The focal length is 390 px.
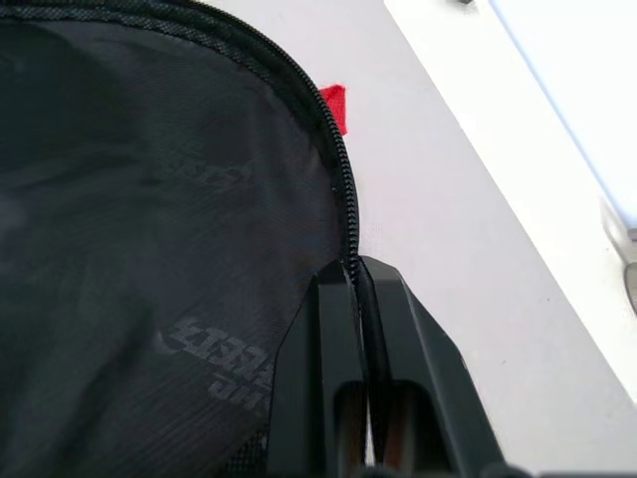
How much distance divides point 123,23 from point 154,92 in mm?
33

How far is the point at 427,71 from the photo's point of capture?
0.322 meters

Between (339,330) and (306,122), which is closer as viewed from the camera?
(339,330)

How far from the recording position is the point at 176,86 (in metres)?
0.152

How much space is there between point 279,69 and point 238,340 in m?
0.104

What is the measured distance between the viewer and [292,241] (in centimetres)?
12.0

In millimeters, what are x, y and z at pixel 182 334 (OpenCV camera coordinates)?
(-36, 26, 107)

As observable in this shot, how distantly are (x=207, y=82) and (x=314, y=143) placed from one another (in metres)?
0.053

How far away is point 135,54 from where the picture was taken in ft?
0.505

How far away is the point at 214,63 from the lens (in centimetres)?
15.5

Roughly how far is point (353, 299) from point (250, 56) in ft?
0.387

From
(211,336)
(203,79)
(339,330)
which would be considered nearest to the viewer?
(339,330)

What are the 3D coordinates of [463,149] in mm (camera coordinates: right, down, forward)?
(119, -70, 311)

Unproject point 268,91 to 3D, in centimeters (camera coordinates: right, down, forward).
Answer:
(-1.7, -5.7, 15.1)

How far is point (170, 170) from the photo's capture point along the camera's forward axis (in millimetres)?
138

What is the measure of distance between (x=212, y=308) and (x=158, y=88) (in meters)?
0.093

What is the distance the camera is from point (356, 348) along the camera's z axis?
0.219 ft

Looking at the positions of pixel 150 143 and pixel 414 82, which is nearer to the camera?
pixel 150 143

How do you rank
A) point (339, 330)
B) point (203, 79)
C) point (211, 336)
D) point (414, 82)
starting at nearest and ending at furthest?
point (339, 330)
point (211, 336)
point (203, 79)
point (414, 82)

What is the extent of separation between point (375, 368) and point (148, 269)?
0.079 meters

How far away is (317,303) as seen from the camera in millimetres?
77

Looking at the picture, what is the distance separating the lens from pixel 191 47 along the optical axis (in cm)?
15.6
